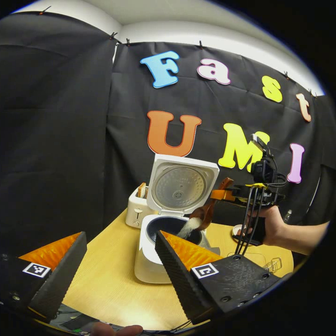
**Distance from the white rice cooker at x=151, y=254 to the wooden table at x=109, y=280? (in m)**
About 0.186 m, straight-line.

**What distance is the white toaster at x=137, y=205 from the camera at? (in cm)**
Roughly 57.4 cm.

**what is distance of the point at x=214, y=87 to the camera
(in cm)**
75.8 cm or so.

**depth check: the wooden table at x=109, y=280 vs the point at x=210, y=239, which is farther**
My answer is the point at x=210, y=239.

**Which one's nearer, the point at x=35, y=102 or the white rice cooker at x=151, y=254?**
Closer: the white rice cooker at x=151, y=254

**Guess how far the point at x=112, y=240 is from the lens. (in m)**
Around 0.473 m.

